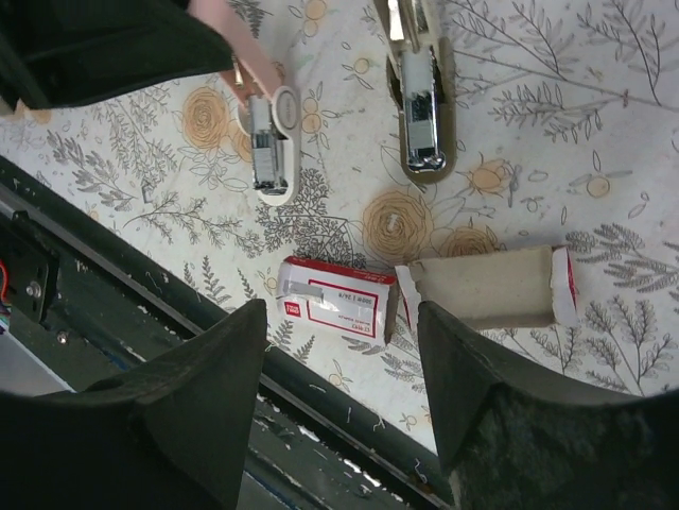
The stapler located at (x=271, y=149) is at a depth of 9.2 in.
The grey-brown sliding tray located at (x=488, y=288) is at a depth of 8.4 in.
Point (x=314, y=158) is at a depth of 9.6 in.
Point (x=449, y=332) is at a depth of 4.3 in.
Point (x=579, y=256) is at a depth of 7.6 in.
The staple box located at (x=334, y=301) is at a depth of 9.1 in.
